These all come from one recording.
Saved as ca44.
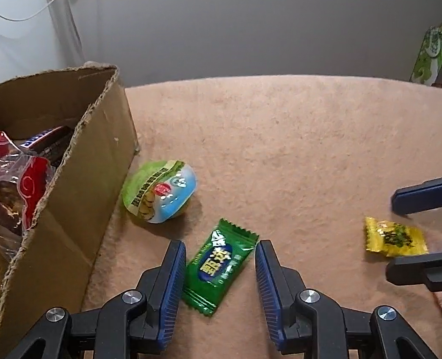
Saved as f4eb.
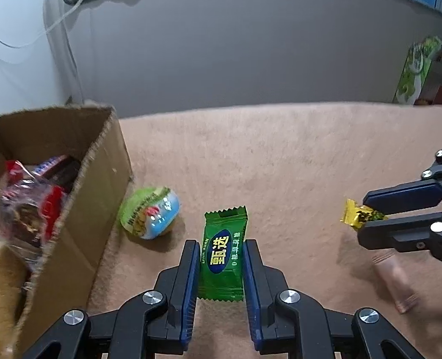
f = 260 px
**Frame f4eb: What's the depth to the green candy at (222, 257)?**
118 mm

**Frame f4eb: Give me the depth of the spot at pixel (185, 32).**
570 mm

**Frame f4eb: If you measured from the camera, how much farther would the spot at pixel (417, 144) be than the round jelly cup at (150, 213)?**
89 mm

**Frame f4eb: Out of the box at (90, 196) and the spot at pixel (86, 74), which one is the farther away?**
The spot at pixel (86, 74)

